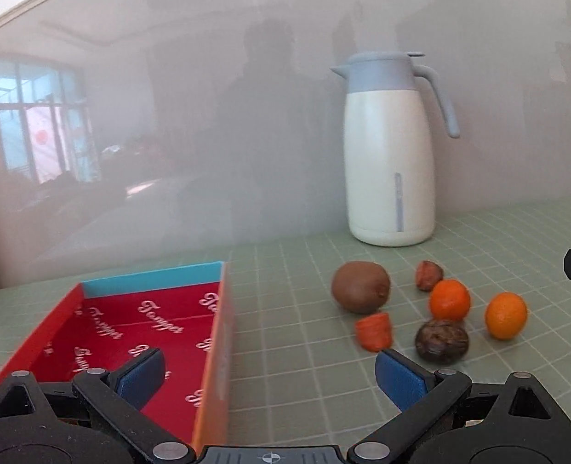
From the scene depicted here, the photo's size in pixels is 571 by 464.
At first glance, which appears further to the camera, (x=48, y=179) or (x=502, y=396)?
(x=48, y=179)

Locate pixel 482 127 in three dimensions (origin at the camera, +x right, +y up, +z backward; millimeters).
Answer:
(353, 196, -527)

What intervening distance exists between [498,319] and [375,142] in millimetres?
263

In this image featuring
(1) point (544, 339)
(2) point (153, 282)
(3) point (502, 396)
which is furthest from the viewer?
(2) point (153, 282)

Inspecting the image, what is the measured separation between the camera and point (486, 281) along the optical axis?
1.072 ft

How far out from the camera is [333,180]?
0.536m

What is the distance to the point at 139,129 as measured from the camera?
48.7 centimetres

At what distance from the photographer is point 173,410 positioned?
20.9 cm

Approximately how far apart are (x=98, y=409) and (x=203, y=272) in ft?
0.841

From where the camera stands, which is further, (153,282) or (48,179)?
(48,179)

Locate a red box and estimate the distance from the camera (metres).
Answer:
[143,338], 0.300 metres

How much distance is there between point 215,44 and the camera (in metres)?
0.463

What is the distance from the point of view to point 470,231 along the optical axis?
0.462 meters

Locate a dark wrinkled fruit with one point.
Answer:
(442, 340)

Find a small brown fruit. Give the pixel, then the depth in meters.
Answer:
(428, 275), 0.316 meters

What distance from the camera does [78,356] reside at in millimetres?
273

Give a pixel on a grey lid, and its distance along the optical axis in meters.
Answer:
[380,75], 0.391 meters

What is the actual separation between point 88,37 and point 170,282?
44.6 cm

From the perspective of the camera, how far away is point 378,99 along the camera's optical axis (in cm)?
40.0

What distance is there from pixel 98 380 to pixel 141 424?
27 millimetres

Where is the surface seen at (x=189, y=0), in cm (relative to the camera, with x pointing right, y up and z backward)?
(-14.4, 37.1, -43.7)

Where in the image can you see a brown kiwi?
(360, 292)
